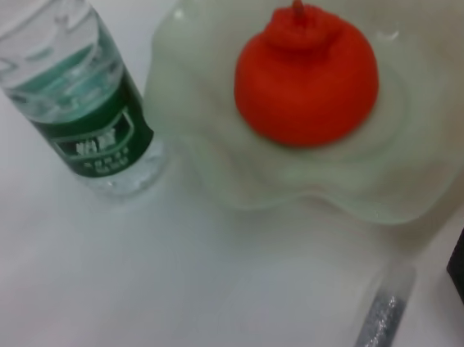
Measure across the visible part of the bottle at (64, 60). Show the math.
Actual size ≈ 5.9 cm
Endpoints: (10, 99), (107, 30)
Size in the image = √((107 - 10)² + (99 - 30)²) = 119 px
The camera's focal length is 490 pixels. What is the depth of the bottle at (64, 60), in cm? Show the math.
Distance from the camera = focal length · actual size / size in the image = 490 · 5.9 / 119 = 24.3 cm
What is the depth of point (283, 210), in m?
0.285
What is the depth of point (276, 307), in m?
0.253
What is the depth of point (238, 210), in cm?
29.2
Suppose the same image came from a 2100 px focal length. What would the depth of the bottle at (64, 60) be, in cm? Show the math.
Distance from the camera = focal length · actual size / size in the image = 2100 · 5.9 / 119 = 104.1 cm
